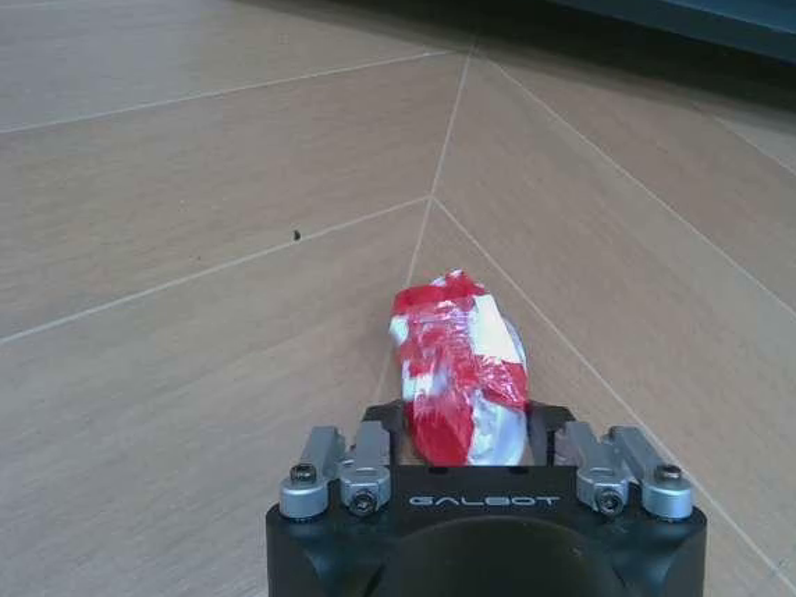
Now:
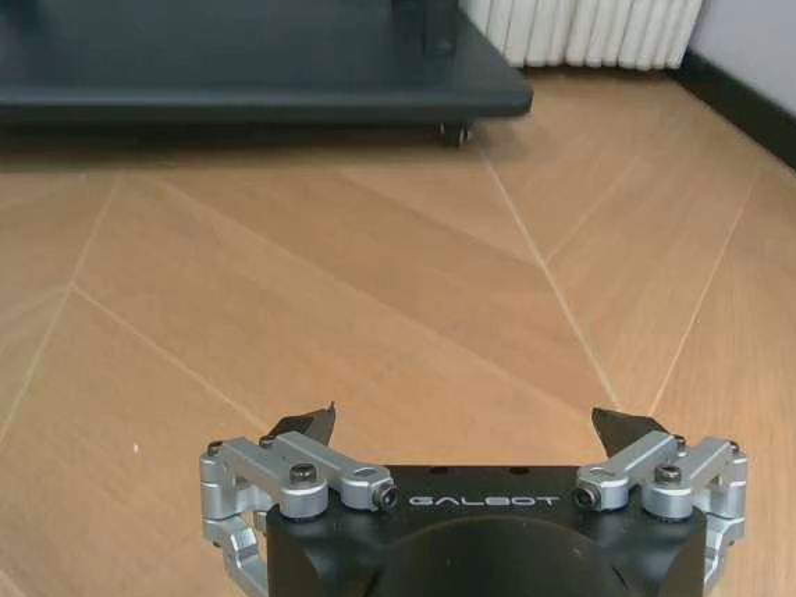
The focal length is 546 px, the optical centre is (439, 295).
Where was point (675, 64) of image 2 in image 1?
out of view
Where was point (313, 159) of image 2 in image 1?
[693, 101]
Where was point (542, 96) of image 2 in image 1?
out of view
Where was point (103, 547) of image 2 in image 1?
out of view
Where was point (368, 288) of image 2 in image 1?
out of view
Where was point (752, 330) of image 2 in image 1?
out of view
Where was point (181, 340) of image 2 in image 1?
[582, 320]
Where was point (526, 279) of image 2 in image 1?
out of view
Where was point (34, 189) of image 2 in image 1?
[375, 55]
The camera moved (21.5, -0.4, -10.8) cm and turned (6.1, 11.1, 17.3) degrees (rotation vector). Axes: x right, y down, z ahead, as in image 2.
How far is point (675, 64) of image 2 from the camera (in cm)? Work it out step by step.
Same point in image 1: out of view, so can't triangulate
Depth ≈ 90.2 cm
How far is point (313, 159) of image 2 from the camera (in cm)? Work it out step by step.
Same point in image 1: (693, 101)
Lens distortion: small
With the camera's turn undone = (693, 101) rotated by (-6.1, -11.1, -17.3) degrees = (516, 127)
Shift in x = 516 − 313 = 203 px
Pixels from centre = 516 − 439 = 77 px
Depth = (focal length × move right − pixels from centre × move ahead) / shift = (546 × 21.5 − 77 × (-10.8)) / 203 = (11739 − (-831.6)) / 203 = 12570.6 / 203 = 61.9 cm
